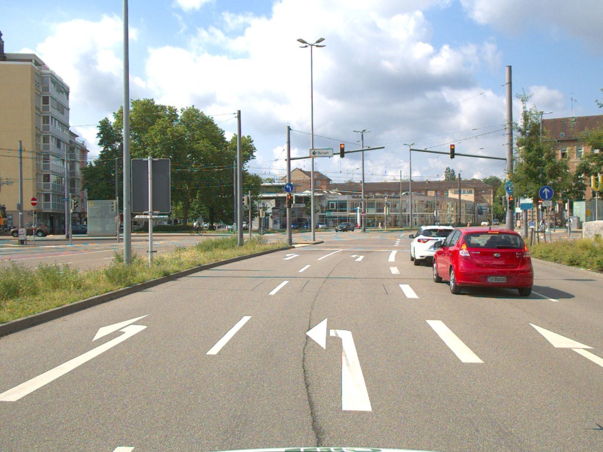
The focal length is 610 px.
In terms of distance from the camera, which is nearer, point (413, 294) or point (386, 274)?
point (413, 294)

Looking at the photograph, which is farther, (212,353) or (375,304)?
(375,304)

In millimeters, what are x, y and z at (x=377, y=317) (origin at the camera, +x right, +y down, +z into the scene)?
(1235, 1418, 9870)

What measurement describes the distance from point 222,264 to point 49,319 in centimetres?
1142

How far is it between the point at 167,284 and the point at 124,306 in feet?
11.9

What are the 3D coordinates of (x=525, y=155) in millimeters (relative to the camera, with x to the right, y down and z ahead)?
(10706, -3205, 29066)

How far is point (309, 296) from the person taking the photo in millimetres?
12605

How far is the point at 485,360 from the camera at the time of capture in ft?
22.7

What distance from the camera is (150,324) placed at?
901cm

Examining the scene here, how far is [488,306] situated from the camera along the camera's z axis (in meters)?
11.3

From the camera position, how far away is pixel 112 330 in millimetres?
8427

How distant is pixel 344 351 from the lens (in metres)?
7.26

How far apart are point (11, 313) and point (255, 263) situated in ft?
43.2

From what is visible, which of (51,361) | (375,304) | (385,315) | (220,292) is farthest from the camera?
(220,292)

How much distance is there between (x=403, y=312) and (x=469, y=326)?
1.66 meters

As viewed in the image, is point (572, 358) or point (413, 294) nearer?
point (572, 358)

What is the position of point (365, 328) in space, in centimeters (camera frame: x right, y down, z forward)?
(93, 141, 879)

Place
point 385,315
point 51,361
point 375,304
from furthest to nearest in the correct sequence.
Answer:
1. point 375,304
2. point 385,315
3. point 51,361

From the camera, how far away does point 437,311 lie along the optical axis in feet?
35.1

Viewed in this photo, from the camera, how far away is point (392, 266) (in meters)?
21.0

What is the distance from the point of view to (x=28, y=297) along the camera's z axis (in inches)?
449

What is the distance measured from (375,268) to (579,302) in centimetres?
843

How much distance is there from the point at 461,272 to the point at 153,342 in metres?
7.77
